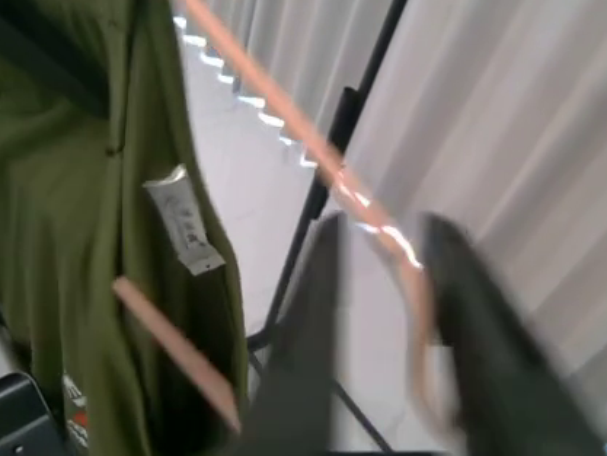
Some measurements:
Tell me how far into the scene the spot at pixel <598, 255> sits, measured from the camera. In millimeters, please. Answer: Roughly 1175 millimeters
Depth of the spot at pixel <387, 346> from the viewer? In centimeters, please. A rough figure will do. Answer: Roughly 138 centimeters
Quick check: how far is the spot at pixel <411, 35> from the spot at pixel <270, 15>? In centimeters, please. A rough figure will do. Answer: Roughly 70 centimeters
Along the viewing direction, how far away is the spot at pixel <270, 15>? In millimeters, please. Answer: Roughly 1917 millimeters
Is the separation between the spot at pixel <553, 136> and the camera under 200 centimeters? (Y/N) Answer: Y
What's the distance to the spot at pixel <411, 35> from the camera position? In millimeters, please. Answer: Roughly 1456 millimeters
